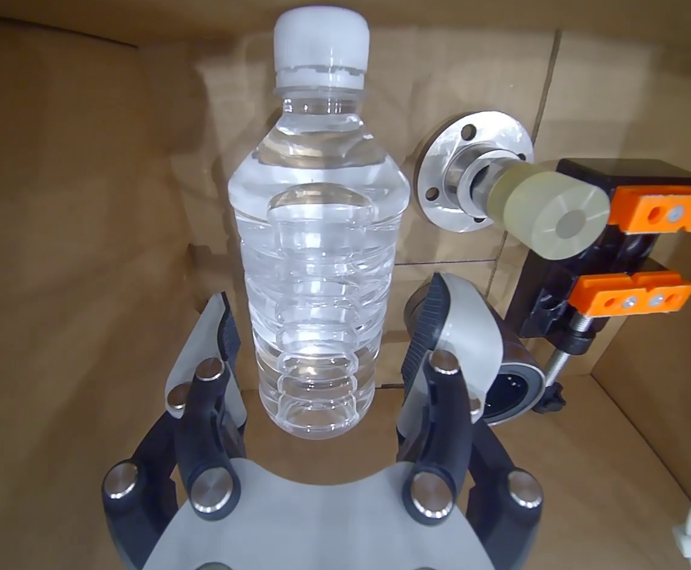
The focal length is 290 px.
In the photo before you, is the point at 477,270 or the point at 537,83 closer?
the point at 537,83

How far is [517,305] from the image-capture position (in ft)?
0.661

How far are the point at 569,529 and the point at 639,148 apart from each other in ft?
0.681

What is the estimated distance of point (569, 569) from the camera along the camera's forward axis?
14.7 centimetres

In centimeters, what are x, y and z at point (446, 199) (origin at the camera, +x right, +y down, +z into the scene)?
(5.3, -4.3, 15.7)

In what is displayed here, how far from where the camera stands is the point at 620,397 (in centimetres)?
23.0

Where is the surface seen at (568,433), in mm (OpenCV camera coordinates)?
(151, 102, 208)

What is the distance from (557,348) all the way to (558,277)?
61 millimetres

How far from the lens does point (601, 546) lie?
15.4cm

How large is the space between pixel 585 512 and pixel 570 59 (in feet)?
0.775

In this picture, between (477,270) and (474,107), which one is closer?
(474,107)

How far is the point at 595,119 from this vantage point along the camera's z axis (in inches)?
5.69

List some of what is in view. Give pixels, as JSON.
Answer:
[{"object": "water bottle", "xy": [314, 208]}, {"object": "metal cylinder", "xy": [508, 377]}]

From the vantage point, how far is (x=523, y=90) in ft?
0.450

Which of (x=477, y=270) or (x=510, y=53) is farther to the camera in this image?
(x=477, y=270)

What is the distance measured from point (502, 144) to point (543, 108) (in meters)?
0.027

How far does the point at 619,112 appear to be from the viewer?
14.4 centimetres

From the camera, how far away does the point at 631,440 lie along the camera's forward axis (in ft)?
0.662
